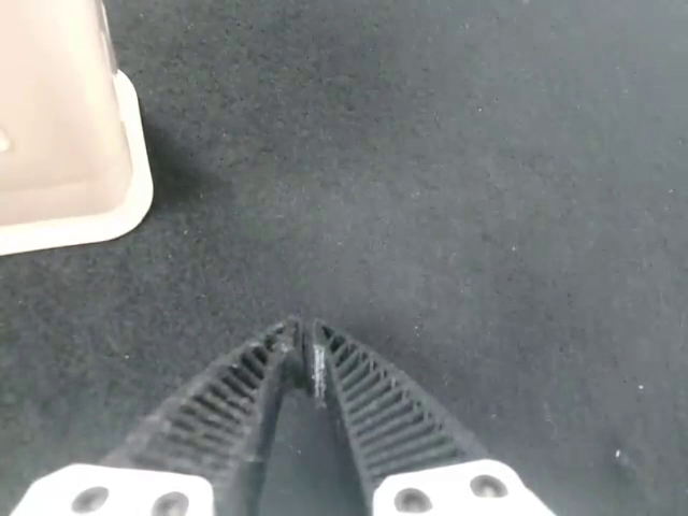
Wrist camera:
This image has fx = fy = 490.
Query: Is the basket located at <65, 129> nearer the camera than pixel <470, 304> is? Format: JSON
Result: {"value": true}
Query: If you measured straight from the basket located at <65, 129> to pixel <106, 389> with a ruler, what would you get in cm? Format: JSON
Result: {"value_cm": 7.3}
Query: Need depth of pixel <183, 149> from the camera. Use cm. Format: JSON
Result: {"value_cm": 17.3}
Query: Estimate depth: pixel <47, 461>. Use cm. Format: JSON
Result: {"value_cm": 13.3}
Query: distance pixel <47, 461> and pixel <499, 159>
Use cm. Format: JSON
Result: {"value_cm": 18.5}
